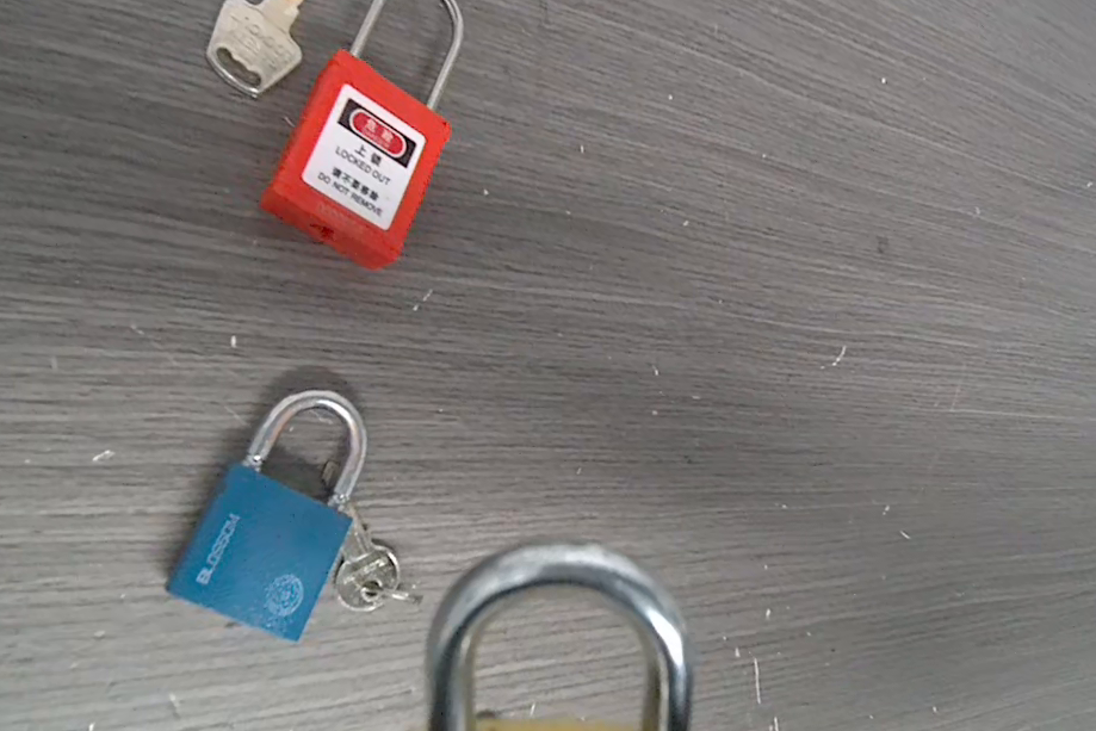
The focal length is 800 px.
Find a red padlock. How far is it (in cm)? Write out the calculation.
Position in the image: (364, 149)
Endpoints: (316, 83), (444, 143)
Size in pixels = sqrt((444 - 316)**2 + (143 - 83)**2) = 141 px
Actual size ~ 4.0 cm
Distance = focal length * actual size / size in pixels = 800 * 4.0 / 141 = 22.7 cm
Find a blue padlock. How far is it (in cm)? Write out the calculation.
Position in the image: (268, 541)
Endpoints: (226, 479), (344, 540)
Size in pixels = sqrt((344 - 226)**2 + (540 - 479)**2) = 133 px
Actual size ~ 3.6 cm
Distance = focal length * actual size / size in pixels = 800 * 3.6 / 133 = 21.7 cm
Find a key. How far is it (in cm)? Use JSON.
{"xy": [252, 49], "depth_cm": 23.2}
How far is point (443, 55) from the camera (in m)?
0.27
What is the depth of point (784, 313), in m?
0.35
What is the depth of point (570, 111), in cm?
29.4
